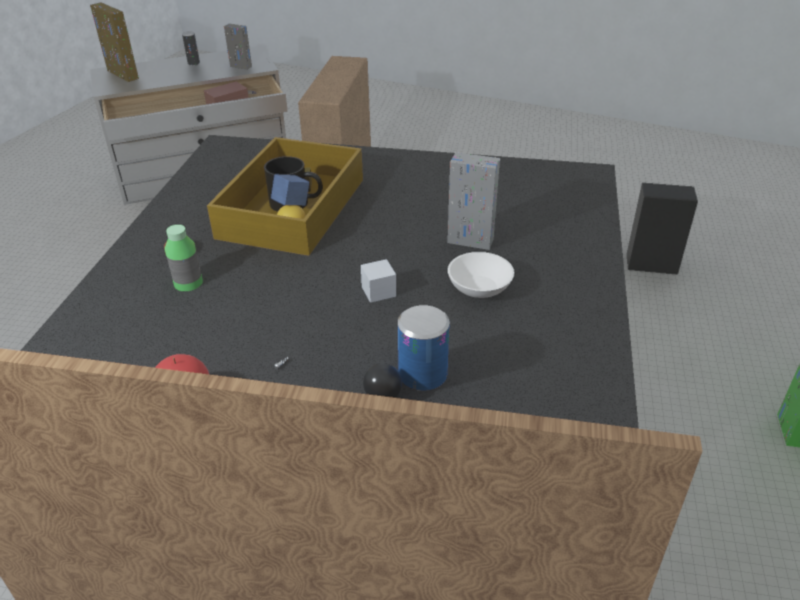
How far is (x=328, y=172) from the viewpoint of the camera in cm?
160.4

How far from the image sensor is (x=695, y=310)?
2.592m

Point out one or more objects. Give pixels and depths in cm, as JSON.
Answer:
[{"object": "can", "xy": [423, 347], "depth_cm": 103.3}, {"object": "bottle", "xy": [182, 259], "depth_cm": 125.1}]

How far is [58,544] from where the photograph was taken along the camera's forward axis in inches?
43.28

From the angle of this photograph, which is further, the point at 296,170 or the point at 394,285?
the point at 296,170

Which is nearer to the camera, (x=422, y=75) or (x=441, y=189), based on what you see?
(x=441, y=189)

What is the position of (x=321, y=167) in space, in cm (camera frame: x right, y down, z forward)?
(-17.1, -28.9, 160.1)

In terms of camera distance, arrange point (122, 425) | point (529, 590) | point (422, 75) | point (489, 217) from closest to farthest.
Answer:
point (122, 425) → point (529, 590) → point (489, 217) → point (422, 75)

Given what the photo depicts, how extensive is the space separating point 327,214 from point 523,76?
2.822 metres

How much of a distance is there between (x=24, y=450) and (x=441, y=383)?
574 millimetres

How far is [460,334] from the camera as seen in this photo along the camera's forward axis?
119.1 centimetres

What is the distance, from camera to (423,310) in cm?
106.6

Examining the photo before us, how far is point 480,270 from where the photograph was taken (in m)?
1.311

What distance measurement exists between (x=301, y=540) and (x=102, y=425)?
0.295 metres

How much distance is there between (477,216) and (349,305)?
0.294m

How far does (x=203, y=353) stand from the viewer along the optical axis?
116.3 cm

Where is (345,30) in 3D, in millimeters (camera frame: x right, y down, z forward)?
(-313, -1546, 4210)

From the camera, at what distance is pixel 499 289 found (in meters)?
1.230
